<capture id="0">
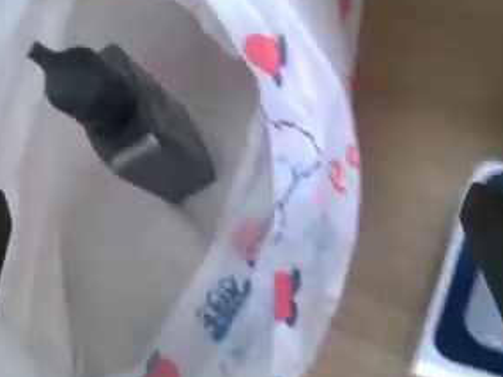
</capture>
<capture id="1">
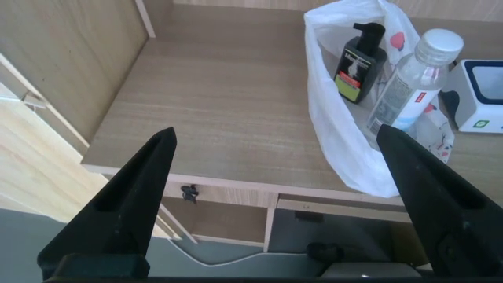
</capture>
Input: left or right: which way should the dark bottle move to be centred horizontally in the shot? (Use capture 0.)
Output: right
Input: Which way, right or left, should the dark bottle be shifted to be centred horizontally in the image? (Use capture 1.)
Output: left
